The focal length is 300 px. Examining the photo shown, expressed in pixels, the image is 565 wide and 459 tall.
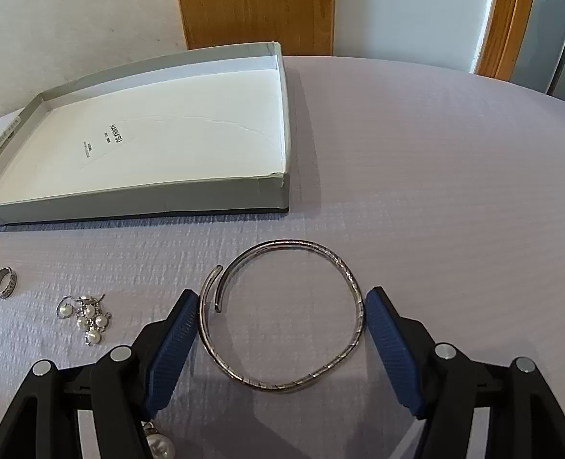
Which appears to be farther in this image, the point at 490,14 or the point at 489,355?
the point at 490,14

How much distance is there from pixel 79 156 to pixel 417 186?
25.3 centimetres

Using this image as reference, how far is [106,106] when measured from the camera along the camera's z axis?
0.797 feet

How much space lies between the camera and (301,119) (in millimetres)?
209

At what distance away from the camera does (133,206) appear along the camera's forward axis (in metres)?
0.146

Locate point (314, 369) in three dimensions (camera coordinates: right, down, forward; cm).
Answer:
(1.3, 5.8, 11.2)

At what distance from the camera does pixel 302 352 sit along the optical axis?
0.117 metres

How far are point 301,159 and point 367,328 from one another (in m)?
0.110

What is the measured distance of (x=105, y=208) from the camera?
146 mm

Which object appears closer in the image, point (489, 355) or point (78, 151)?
point (489, 355)

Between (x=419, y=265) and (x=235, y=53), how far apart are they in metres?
0.244

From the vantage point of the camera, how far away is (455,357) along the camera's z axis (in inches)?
2.61

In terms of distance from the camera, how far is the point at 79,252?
0.480ft

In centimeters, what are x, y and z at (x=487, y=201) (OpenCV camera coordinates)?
(13.4, -1.7, 16.0)

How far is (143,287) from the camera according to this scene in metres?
0.134

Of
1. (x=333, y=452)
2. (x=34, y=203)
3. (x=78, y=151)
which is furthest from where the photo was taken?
(x=78, y=151)

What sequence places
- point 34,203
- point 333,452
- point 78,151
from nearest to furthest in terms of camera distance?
point 333,452 < point 34,203 < point 78,151

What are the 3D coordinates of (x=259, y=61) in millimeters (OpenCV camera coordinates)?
(-22, -161, 252)

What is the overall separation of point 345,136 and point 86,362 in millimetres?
208

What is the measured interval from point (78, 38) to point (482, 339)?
48.0 centimetres

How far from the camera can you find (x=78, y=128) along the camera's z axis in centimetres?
22.4

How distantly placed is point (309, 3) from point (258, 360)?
1.015 ft

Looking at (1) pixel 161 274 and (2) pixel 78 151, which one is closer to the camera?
(1) pixel 161 274
